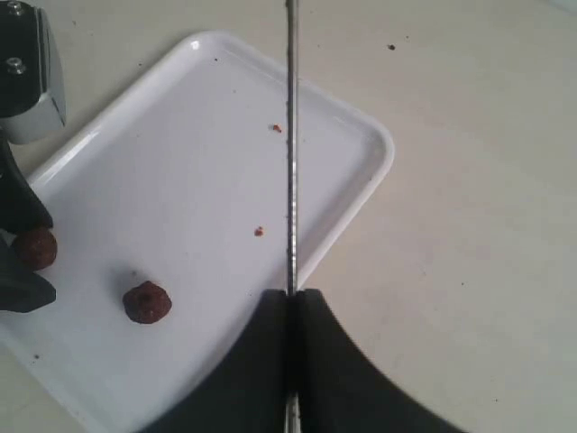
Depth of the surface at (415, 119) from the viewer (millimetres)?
321 mm
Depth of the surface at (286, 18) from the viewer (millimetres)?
352 mm
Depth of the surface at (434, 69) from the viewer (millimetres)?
337 mm
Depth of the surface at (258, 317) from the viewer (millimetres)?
99 mm
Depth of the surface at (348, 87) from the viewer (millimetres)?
334 mm
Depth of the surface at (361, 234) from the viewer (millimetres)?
289 mm
